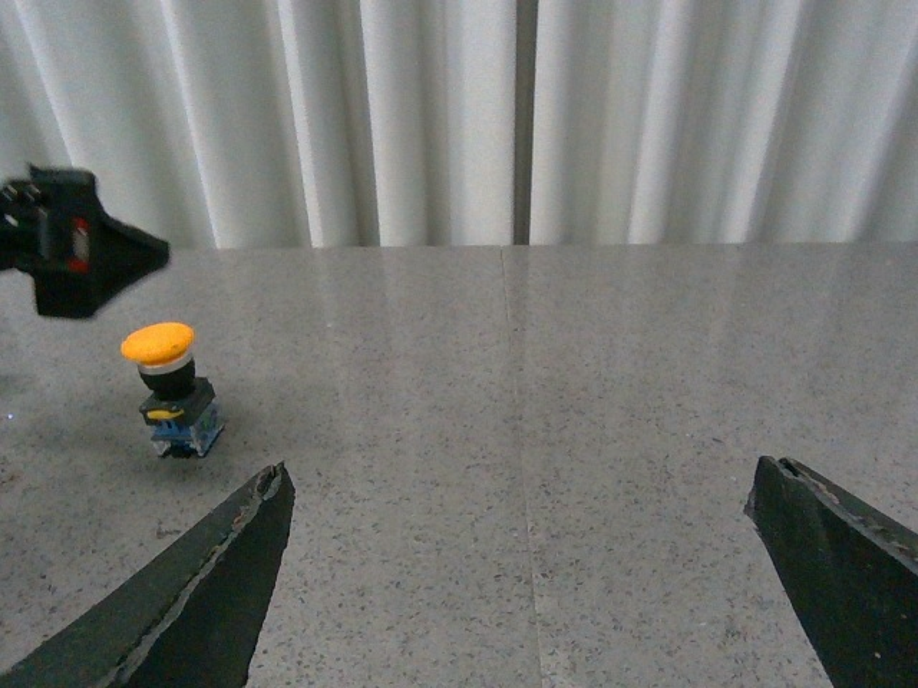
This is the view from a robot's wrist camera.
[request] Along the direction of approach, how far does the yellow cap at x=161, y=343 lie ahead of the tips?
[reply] 19.6 centimeters
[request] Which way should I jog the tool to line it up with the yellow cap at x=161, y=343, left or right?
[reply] left
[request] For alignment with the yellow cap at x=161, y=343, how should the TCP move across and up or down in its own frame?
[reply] left: 17.3 centimeters, then down: 8.3 centimeters
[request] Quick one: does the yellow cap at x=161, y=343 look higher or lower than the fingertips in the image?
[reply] higher
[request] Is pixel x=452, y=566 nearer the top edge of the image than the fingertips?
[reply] no
